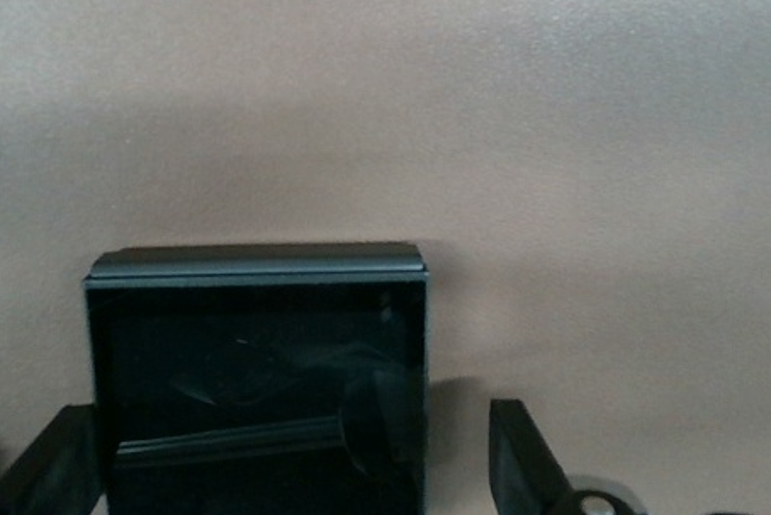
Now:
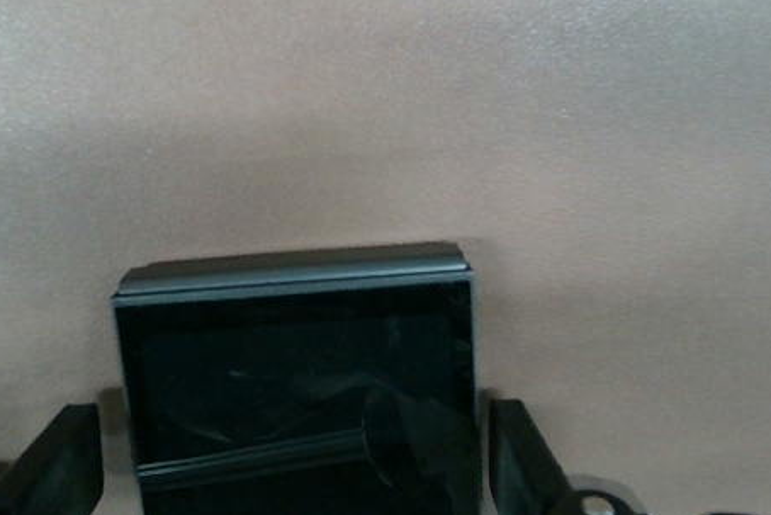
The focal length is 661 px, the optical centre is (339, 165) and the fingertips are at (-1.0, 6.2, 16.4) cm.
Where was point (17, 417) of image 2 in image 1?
out of view
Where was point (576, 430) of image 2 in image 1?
[544, 412]
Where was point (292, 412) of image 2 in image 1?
[257, 397]
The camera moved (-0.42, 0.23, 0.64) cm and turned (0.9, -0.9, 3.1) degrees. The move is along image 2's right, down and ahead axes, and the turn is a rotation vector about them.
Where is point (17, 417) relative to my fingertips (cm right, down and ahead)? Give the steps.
Match in image 1: out of view, so can't triangulate
Depth ~ 14.6 cm
Right of the camera = (x - centre x) * depth / focal length = (17 - 339) * 14.6 / 661 = -7.1 cm
Down from the camera = (y - centre y) * depth / focal length = (417 - 165) * 14.6 / 661 = 5.6 cm
Offset = (right, down, depth) - fingertips = (-7.1, 5.6, 14.6) - (-1.0, 6.2, 16.4) = (-6.1, -0.6, -1.8) cm
Between the fingers? no
